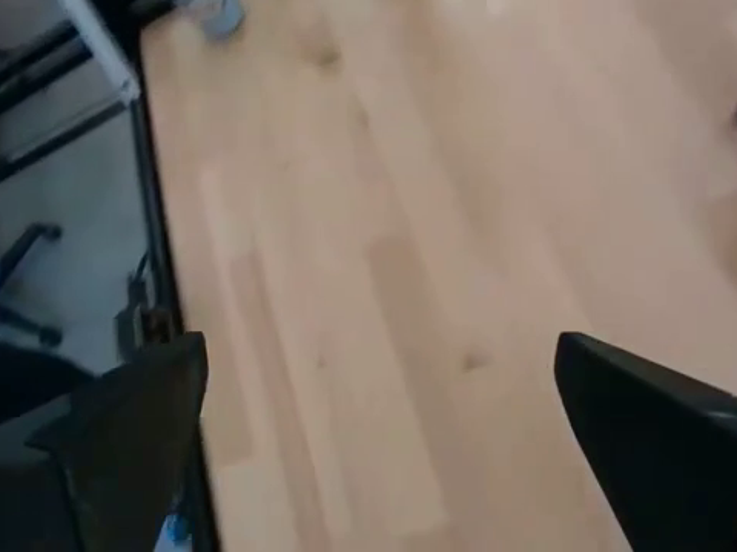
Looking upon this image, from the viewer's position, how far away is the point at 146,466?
7.5 cm

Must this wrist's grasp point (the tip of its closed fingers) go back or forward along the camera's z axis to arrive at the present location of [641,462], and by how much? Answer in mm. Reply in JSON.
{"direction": "back", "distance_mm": 25}

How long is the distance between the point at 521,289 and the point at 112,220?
1548 millimetres

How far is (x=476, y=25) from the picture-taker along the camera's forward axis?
46.9 centimetres

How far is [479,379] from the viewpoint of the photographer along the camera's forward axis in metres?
0.375

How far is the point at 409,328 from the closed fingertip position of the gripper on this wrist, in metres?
0.296

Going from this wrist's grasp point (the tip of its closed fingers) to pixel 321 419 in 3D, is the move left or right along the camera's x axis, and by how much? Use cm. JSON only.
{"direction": "left", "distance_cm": 4.3}

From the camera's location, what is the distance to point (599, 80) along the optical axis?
416 mm

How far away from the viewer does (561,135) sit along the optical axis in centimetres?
41.2

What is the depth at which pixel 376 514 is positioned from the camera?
1.212ft

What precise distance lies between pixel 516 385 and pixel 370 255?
0.518ft

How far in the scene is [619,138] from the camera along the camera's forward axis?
0.397 meters

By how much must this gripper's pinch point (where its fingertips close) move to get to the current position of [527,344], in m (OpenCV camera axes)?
(0.111, 0.031, 0.263)

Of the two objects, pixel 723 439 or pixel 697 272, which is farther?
pixel 697 272

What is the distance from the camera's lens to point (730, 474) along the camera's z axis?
0.069 m

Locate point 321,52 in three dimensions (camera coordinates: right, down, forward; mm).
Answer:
(-50, -233, 518)

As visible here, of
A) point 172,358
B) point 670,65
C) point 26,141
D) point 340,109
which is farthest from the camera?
point 26,141

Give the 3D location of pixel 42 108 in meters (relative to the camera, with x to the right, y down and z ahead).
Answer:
(-1.289, -0.664, 1.888)

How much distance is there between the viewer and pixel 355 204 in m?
0.452

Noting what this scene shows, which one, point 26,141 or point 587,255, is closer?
point 587,255

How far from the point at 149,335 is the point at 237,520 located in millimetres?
173

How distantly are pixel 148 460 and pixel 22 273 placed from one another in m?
1.958

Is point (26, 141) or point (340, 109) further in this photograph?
point (26, 141)

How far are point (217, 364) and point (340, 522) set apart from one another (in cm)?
17.4

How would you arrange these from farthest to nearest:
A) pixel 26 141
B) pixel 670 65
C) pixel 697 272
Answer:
pixel 26 141, pixel 670 65, pixel 697 272

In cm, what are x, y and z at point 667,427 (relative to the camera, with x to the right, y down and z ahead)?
(4.6, 2.4, 7.9)

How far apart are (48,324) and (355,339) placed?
1.527 m
